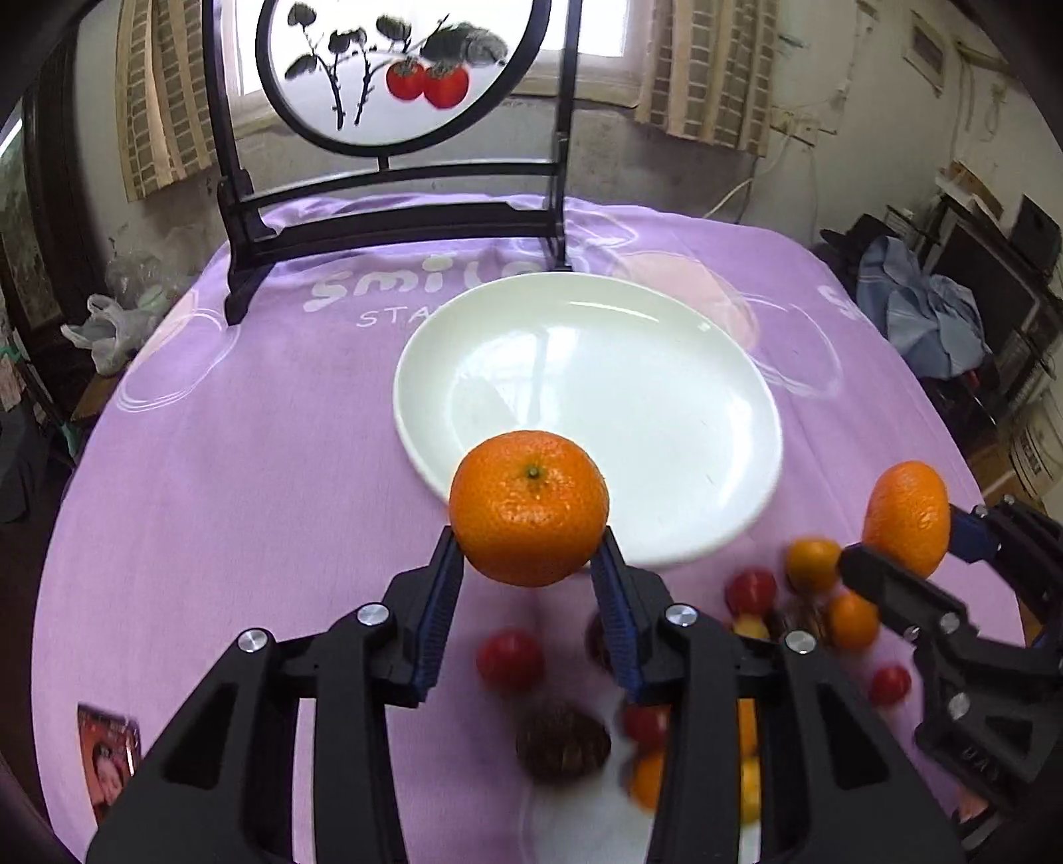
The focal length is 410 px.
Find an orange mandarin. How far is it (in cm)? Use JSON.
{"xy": [529, 508], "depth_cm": 9.9}
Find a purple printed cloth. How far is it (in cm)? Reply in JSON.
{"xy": [232, 465], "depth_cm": 23.1}
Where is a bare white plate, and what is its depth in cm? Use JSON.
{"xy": [598, 371], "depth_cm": 29.9}
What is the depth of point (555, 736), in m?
0.139
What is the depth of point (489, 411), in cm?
26.8
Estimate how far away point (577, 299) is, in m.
0.332
